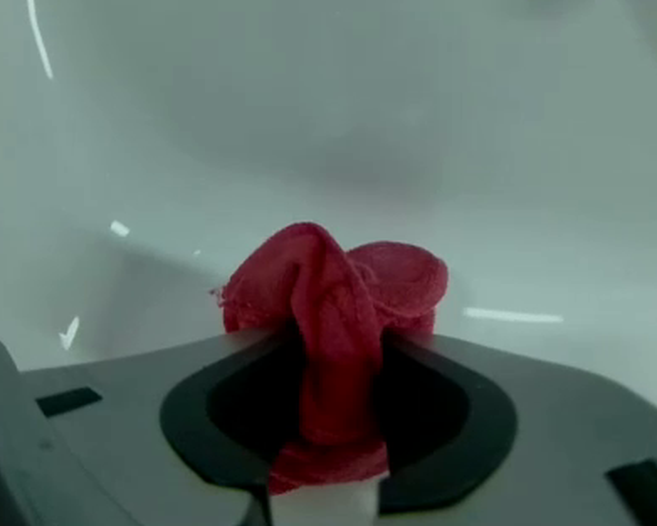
Measured from the camera, is pixel 246,318 farther than pixel 471,385? Answer: Yes.
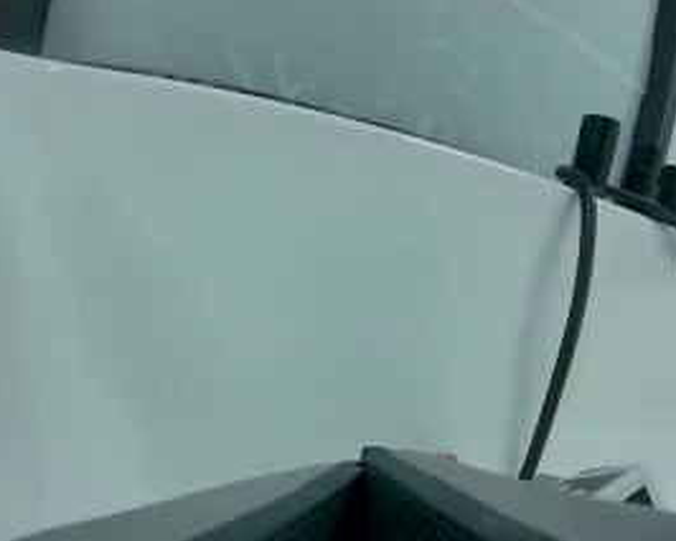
Measured from the camera, is pixel 351,433 farther than pixel 105,133? Answer: Yes.
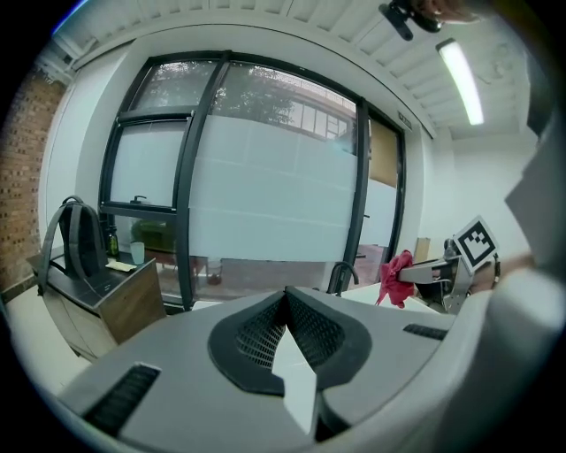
Measured from the camera, is pixel 328,222 farther than pixel 243,167? Answer: Yes.
